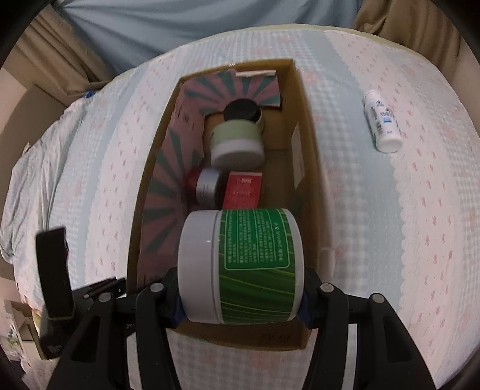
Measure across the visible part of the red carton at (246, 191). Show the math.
Actual span ≈ 4.1 cm
Edge pixels: (225, 189), (260, 193)
Apparent span = √((260 - 225)² + (193 - 189)²) = 35 px
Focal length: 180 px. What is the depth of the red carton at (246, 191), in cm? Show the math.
Distance = focal length × actual span / apparent span = 180 × 4.1 / 35 = 21.1 cm
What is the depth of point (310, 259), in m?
0.130
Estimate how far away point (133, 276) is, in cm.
14.8
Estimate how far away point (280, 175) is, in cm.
24.1
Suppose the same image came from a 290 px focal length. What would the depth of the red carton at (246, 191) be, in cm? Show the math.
Distance = focal length × actual span / apparent span = 290 × 4.1 / 35 = 34.0 cm
